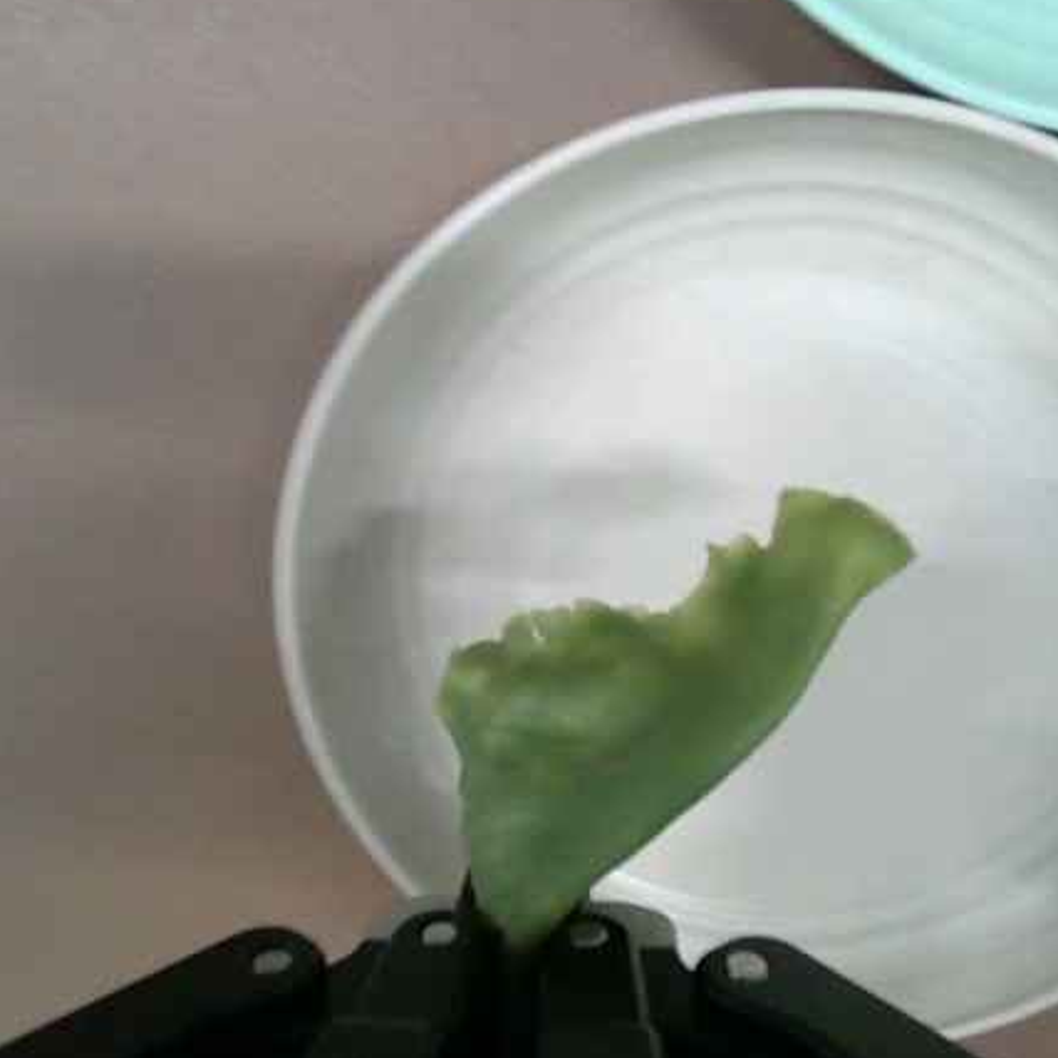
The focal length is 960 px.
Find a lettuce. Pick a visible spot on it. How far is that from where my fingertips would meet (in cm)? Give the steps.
Where the fingertips would meet: at (537, 891), depth ≈ 16.4 cm
Lettuce: at (598, 717), depth ≈ 12.0 cm
Ahead = object depth - fingertip depth = 12.0 - 16.4 = -4.4 cm
Right of the fingertips ≈ 1.0 cm
Down from the fingertips ≈ -3.9 cm
Straight-line distance = √(ahead² + right² + down²) = √((-4.4)² + 1.0² + (-3.9)²) = 6.0 cm
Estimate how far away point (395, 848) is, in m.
0.21
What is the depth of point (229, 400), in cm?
20.7
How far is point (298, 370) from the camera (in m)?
0.20
